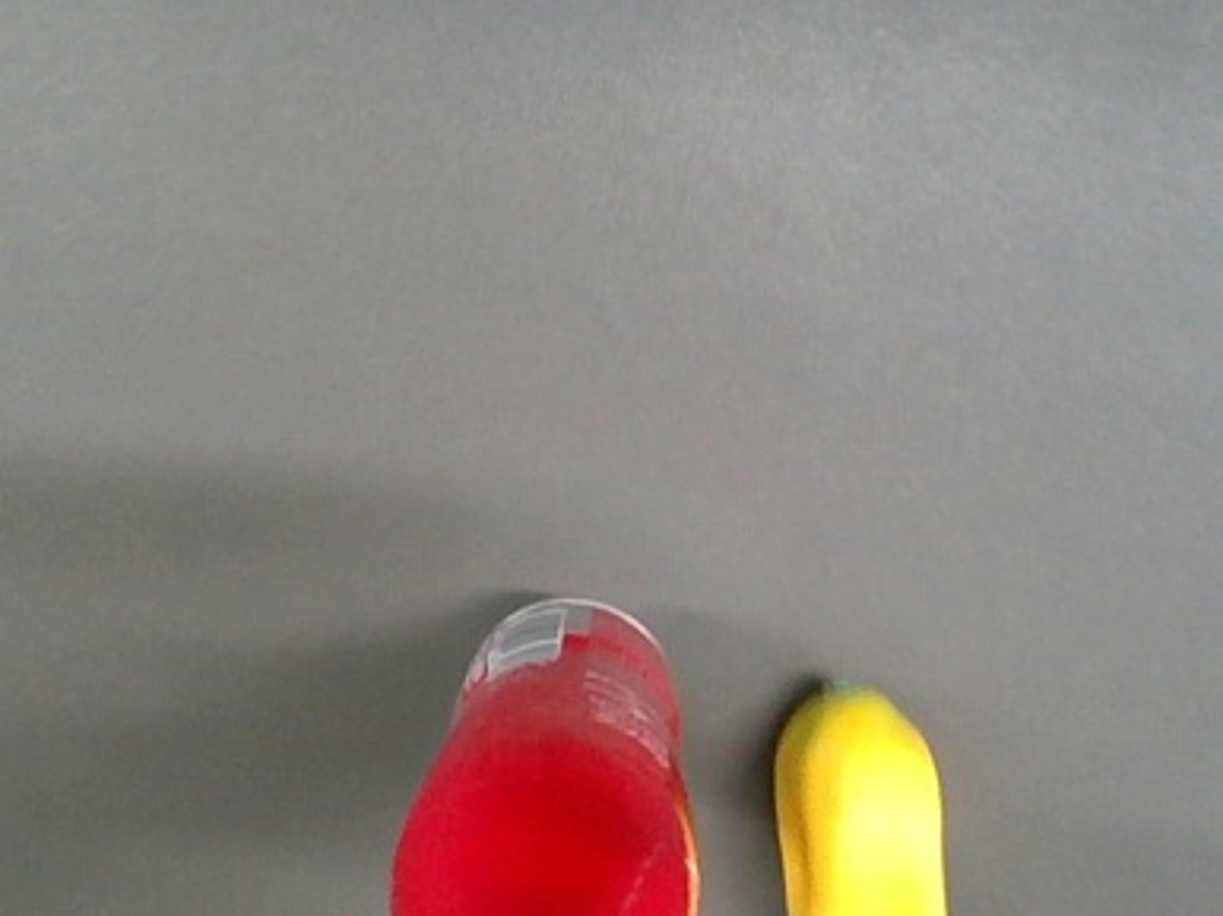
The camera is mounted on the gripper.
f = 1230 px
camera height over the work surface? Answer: About 32.7 cm.
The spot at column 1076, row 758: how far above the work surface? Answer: About 0.0 cm.
